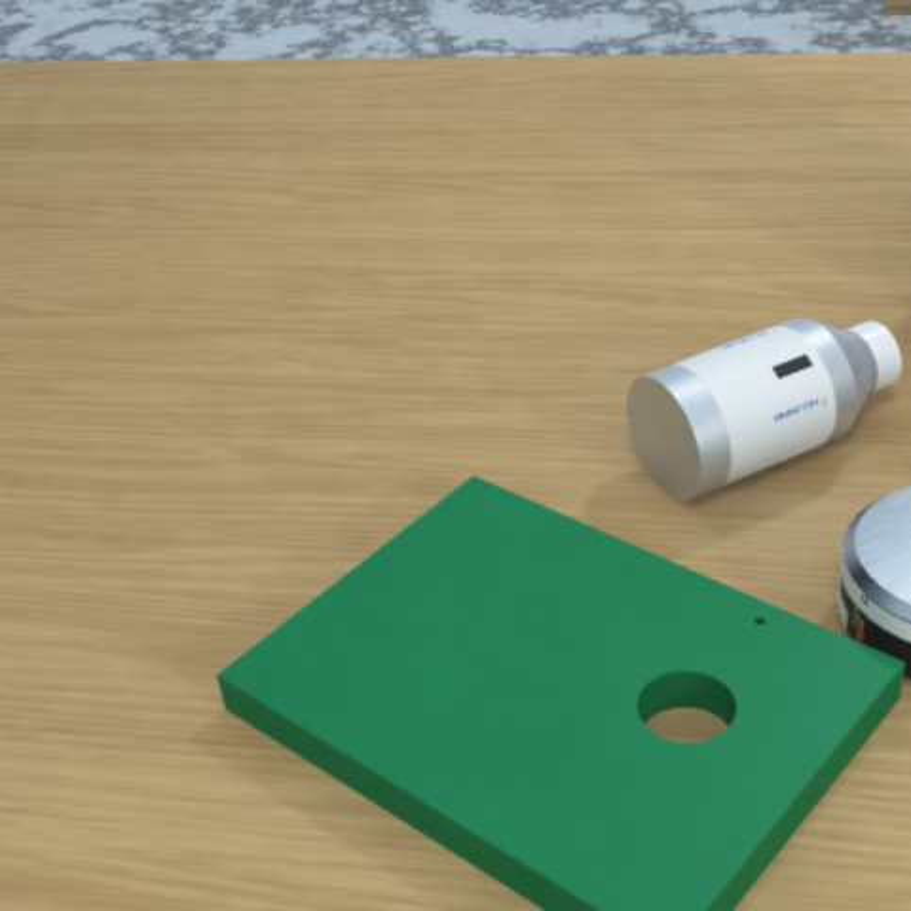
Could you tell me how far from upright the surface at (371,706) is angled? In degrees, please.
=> around 90 degrees
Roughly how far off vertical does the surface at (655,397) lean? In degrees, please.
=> around 0 degrees
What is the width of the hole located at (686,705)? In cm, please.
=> around 3.4 cm
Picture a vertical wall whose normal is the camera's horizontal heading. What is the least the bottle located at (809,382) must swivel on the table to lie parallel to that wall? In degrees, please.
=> around 27 degrees
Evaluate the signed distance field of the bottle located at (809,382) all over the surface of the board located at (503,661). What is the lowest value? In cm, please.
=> around 4.4 cm
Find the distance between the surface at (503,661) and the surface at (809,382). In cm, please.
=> around 18.4 cm
